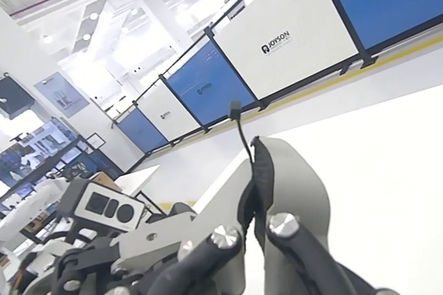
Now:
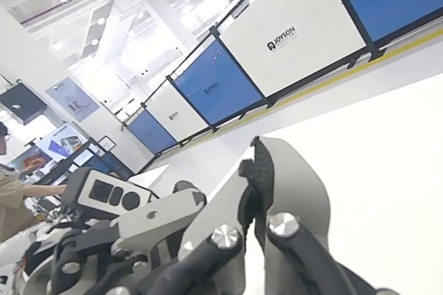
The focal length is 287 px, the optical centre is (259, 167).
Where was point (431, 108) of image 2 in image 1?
[417, 123]
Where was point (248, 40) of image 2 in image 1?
[243, 42]
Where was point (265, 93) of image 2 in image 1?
[258, 96]
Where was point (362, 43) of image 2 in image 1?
[354, 50]
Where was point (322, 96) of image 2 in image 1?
[314, 101]
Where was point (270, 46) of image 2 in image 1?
[264, 49]
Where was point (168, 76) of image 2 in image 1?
[161, 74]
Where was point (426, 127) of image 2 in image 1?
[412, 141]
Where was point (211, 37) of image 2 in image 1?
[206, 37]
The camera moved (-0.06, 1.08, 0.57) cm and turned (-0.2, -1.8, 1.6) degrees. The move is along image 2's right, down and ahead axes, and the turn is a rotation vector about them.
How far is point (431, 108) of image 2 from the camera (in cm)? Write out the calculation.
In image 1: (417, 123)
Lens distortion: small
Without the rotation = (417, 123) rotated by (0.2, 1.8, -1.6) degrees = (428, 117)
Parallax in y = 117 - 108 = 9 px, too small to triangulate
Estimated depth ≈ 39.9 cm
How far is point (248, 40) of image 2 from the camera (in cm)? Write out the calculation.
In image 1: (243, 42)
Lens distortion: small
Without the rotation = (243, 42) rotated by (0.2, 1.8, -1.6) degrees = (249, 41)
Parallax in x = 249 - 248 = 1 px, too small to triangulate
Estimated depth ≈ 268.3 cm
